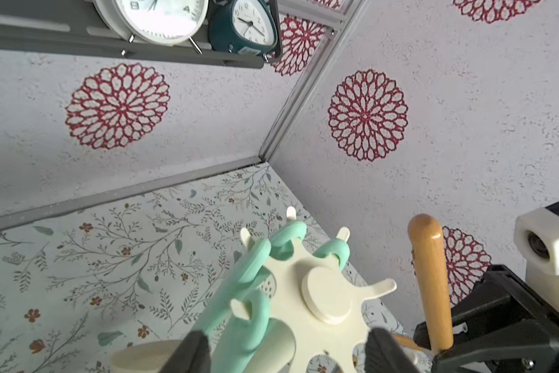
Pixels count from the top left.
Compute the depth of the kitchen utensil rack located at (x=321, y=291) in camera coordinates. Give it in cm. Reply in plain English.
The depth is 15.0 cm.

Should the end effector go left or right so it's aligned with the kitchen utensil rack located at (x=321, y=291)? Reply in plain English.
The kitchen utensil rack located at (x=321, y=291)? right.

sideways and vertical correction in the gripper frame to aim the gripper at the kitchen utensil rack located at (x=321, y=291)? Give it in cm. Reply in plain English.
Shift 1.2 cm right and 3.0 cm down.

